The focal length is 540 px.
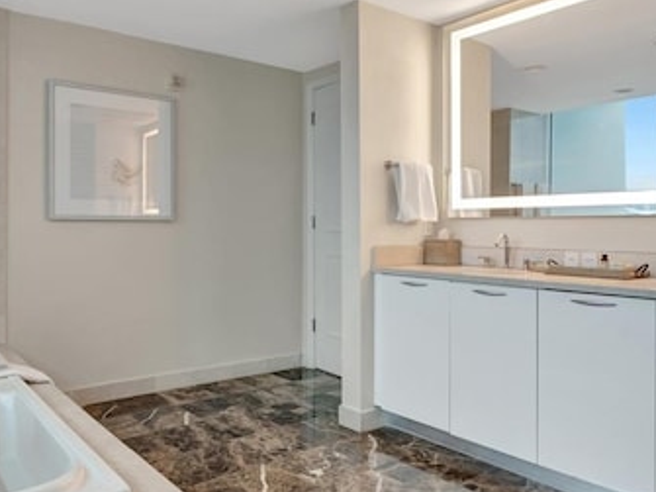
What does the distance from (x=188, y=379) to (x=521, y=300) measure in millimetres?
2128

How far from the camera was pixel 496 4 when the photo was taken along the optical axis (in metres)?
3.09

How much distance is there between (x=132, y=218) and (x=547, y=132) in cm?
235

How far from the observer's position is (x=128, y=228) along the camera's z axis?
3232 millimetres

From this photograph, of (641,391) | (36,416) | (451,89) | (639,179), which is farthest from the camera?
(451,89)

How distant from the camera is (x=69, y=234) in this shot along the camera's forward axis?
2.97 metres

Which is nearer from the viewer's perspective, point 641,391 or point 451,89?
point 641,391

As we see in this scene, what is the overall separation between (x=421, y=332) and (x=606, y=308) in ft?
2.70

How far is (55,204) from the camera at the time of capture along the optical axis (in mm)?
2891

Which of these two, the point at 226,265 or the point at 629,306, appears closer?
the point at 629,306

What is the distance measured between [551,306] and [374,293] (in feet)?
2.90

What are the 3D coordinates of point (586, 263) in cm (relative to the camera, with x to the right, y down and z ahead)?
(118, 7, 285)

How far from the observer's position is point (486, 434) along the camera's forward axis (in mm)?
2634

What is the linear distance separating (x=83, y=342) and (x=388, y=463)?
1812 millimetres

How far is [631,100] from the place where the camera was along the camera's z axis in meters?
2.74

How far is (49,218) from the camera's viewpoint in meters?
2.88

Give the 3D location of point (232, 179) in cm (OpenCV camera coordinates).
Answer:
(-69, -47, 375)

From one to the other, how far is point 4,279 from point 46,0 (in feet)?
4.97

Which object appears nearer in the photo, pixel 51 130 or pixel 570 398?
pixel 570 398

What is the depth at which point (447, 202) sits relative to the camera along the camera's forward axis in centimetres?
335

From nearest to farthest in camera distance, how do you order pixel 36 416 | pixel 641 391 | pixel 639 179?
1. pixel 36 416
2. pixel 641 391
3. pixel 639 179

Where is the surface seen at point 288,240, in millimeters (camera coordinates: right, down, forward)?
(-325, -50, 4124)

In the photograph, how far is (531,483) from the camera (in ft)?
8.38
